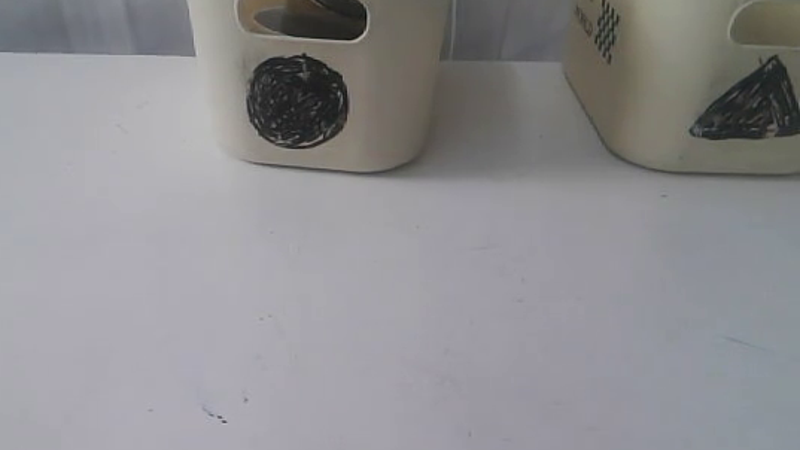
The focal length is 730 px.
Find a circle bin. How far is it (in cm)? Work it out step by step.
Location: (321, 81)
Opposite edges: (206, 83), (434, 83)
Size in the image = 434 - 206 = 228 px
Real size ≈ 14.8 cm
Distance = focal length · real size / size in the image = 730 · 14.8 / 228 = 47.4 cm
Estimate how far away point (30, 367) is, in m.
0.35
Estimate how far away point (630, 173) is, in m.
0.52
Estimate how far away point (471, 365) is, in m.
0.36
